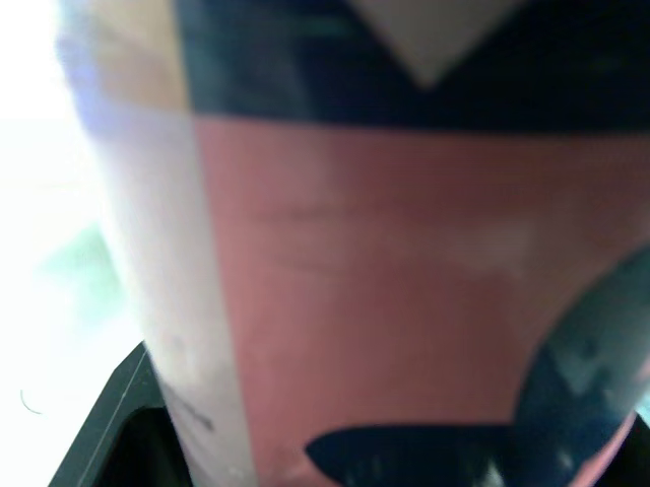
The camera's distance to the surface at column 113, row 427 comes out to 0.060m.
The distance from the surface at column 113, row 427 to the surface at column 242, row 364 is 0.022m.
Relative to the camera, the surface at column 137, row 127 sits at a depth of 0.069m.
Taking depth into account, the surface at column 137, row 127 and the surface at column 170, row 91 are 0.010m apart.
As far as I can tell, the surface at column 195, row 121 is 0.063m from the camera.
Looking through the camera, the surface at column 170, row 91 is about 0.065m away.
